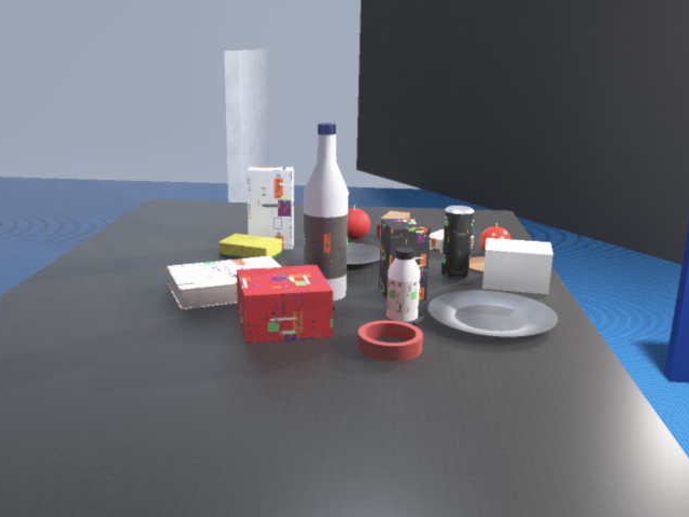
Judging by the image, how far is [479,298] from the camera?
1.248 metres

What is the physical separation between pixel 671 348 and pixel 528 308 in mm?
1636

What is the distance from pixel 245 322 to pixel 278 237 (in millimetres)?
503

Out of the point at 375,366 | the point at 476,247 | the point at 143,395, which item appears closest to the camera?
the point at 143,395

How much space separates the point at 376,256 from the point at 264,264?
25.3 cm

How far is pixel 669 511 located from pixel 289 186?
99.0 centimetres

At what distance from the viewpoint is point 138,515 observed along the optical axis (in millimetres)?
677

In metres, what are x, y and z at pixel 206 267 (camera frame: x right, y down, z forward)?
(-0.252, 0.017, 1.298)

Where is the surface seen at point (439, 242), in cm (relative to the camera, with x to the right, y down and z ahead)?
(20.4, -3.4, 154.8)

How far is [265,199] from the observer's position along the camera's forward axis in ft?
4.968

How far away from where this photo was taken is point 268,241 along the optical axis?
1484 mm

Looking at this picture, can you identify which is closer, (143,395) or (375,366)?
(143,395)

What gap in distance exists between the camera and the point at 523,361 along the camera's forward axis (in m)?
1.031

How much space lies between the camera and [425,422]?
85.8 cm

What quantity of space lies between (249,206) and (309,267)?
15.44 inches

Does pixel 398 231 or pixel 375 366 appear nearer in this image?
pixel 375 366

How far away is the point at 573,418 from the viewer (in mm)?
878

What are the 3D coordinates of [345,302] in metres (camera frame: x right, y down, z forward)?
(0.001, 0.076, 1.245)

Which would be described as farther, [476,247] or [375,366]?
[476,247]

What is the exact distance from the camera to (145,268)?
1400 mm

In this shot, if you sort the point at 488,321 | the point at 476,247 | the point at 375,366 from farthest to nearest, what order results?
the point at 476,247
the point at 488,321
the point at 375,366

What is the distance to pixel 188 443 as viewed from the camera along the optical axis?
31.51 inches

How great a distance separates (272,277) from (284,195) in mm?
421
